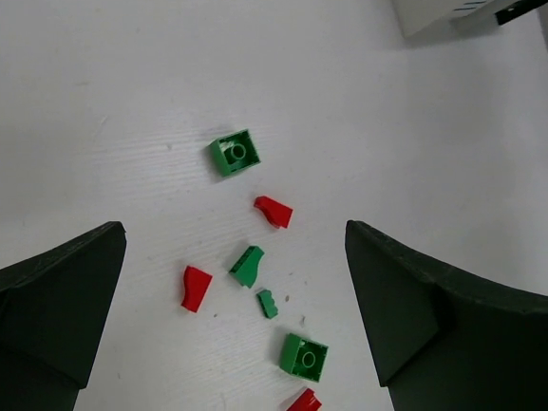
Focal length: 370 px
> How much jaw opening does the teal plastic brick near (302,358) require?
Approximately 1.5 inches.
